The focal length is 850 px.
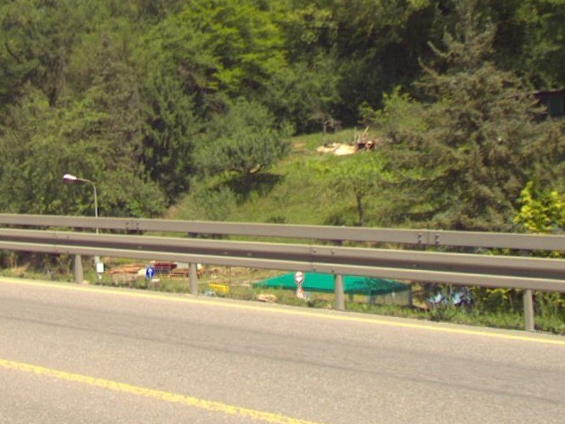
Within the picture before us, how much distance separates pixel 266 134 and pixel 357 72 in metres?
13.7

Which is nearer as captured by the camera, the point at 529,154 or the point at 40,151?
the point at 529,154

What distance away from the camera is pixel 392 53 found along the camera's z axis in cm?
7355

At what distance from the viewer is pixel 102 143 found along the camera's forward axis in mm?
58198

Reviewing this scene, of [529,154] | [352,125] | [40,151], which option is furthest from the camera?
[352,125]

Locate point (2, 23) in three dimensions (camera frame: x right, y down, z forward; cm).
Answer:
(-2378, -1578, 6930)

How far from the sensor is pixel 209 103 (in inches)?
2767

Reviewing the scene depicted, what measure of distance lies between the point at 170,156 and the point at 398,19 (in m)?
21.6

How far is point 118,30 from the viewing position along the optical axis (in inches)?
2547

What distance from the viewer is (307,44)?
75.1 metres

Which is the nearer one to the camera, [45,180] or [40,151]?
[45,180]

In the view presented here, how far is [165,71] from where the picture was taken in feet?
208

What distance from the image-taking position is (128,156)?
193 feet

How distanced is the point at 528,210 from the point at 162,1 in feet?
171

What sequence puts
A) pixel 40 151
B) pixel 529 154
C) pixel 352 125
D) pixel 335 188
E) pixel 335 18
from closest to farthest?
1. pixel 529 154
2. pixel 335 188
3. pixel 40 151
4. pixel 352 125
5. pixel 335 18

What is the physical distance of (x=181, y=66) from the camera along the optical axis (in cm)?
6926

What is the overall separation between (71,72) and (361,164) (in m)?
22.0

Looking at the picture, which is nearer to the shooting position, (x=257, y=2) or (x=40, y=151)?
(x=40, y=151)

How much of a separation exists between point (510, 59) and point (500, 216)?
39444 mm

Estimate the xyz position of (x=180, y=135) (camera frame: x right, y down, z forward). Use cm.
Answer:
(-729, -537, 6149)

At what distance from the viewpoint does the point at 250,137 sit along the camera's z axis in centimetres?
6090

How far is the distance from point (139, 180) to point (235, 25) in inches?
710

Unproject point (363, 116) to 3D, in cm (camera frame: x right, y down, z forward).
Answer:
(606, -735, 7026)
